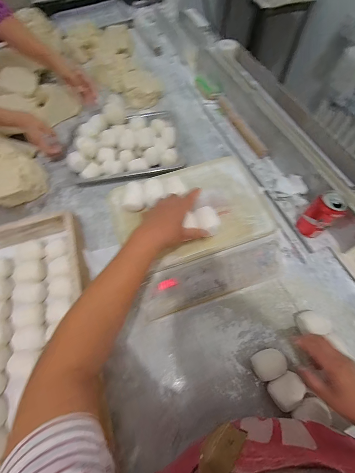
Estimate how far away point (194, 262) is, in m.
0.487
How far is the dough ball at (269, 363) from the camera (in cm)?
45.3
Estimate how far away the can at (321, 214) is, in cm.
54.7
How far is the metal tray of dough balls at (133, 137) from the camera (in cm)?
70.1
